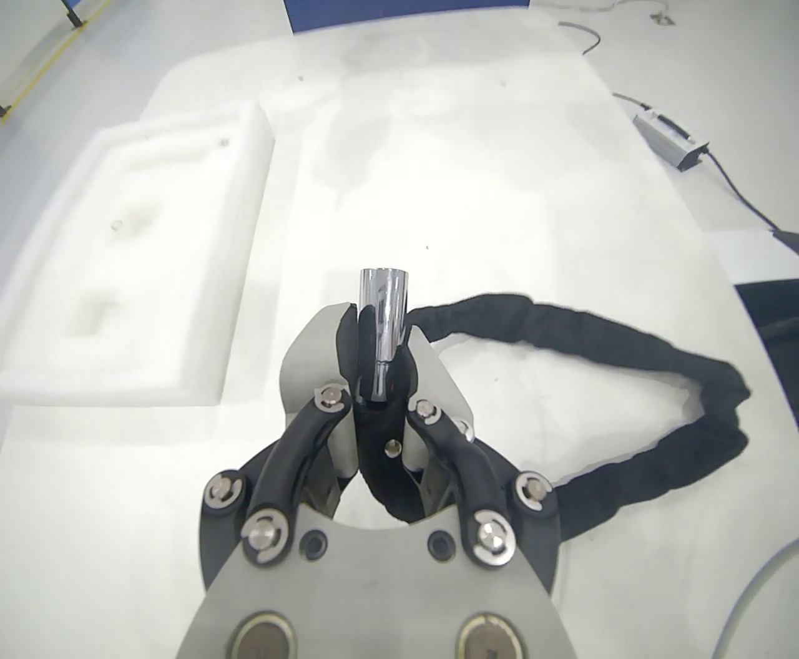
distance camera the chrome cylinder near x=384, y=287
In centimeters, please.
11.3 centimeters
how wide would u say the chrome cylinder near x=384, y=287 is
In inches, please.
0.7 inches
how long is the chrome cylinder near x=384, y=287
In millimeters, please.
50 millimeters
